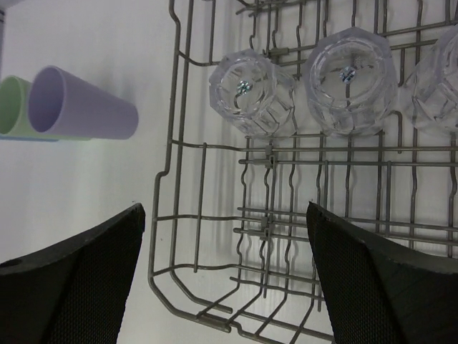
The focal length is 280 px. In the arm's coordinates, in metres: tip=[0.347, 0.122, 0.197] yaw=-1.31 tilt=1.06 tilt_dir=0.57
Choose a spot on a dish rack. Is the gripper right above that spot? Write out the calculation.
Dish rack: pixel (266, 294)
Spot straight below the gripper: (302, 208)
Error right in the picture: about -0.045 m
Error up in the picture: about -0.100 m
Picture right, in the arm's axes = (cos(yaw), sin(yaw)) = (cos(-1.31), sin(-1.31)) = (0.258, -0.966)
Picture up, in the arm's axes = (-sin(yaw), cos(yaw)) = (0.966, 0.258)
Move = error right * picture right + error up * picture up = -0.045 * (0.258, -0.966) + (-0.100) * (0.966, 0.258) = (-0.108, 0.018) m
Target = tip + move = (0.347, 0.122) + (-0.108, 0.018) = (0.239, 0.140) m
Length of the move = sqrt((-0.108)^2 + 0.018^2) = 0.109 m
Lined up (within 0.02 m)? 0.109 >= 0.02, so no
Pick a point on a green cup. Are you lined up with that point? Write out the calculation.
Green cup: pixel (23, 128)
Spot straight below the gripper: (302, 208)
Error right in the picture: about -0.355 m
Error up in the picture: about 0.110 m
Picture right, in the arm's axes = (cos(yaw), sin(yaw)) = (cos(-1.31), sin(-1.31)) = (0.258, -0.966)
Picture up, in the arm's axes = (-sin(yaw), cos(yaw)) = (0.966, 0.258)
Move = error right * picture right + error up * picture up = -0.355 * (0.258, -0.966) + 0.110 * (0.966, 0.258) = (0.015, 0.371) m
Target = tip + move = (0.347, 0.122) + (0.015, 0.371) = (0.362, 0.493) m
Length of the move = sqrt(0.015^2 + 0.371^2) = 0.371 m
Lined up (within 0.02 m)? 0.371 >= 0.02, so no
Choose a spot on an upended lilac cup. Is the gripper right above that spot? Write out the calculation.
Upended lilac cup: pixel (67, 107)
Spot straight below the gripper: (302, 208)
Error right in the picture: about -0.245 m
Error up in the picture: about 0.119 m
Picture right, in the arm's axes = (cos(yaw), sin(yaw)) = (cos(-1.31), sin(-1.31)) = (0.258, -0.966)
Picture up, in the arm's axes = (-sin(yaw), cos(yaw)) = (0.966, 0.258)
Move = error right * picture right + error up * picture up = -0.245 * (0.258, -0.966) + 0.119 * (0.966, 0.258) = (0.052, 0.267) m
Target = tip + move = (0.347, 0.122) + (0.052, 0.267) = (0.399, 0.389) m
Length of the move = sqrt(0.052^2 + 0.267^2) = 0.272 m
Lined up (within 0.02 m)? 0.272 >= 0.02, so no
